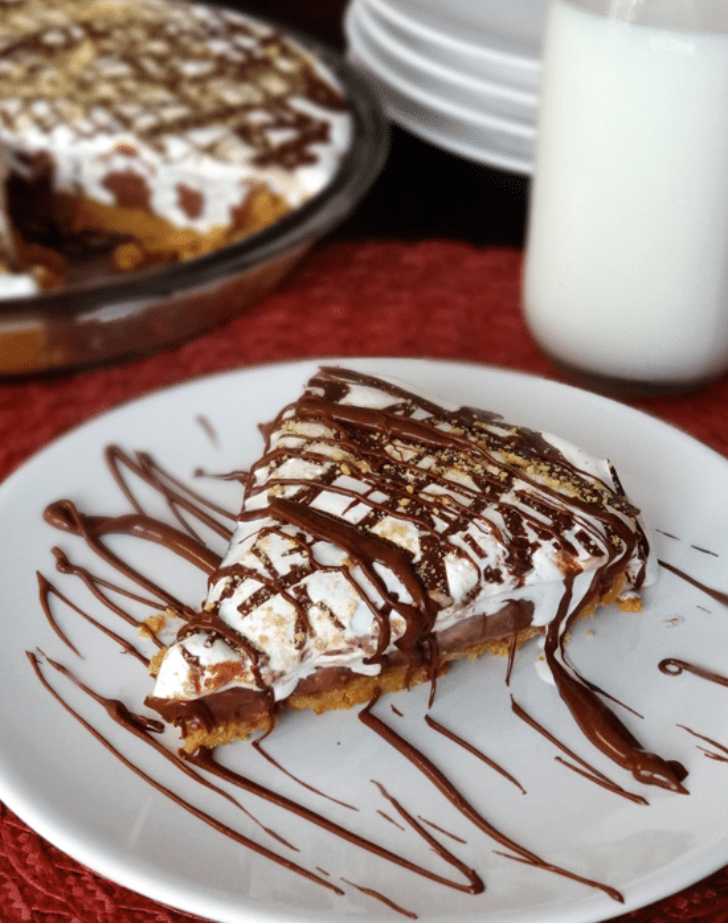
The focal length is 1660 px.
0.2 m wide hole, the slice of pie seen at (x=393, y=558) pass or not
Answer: yes
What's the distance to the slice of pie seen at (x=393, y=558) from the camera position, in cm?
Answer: about 35.9 cm
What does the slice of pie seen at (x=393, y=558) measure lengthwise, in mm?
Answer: about 110 mm
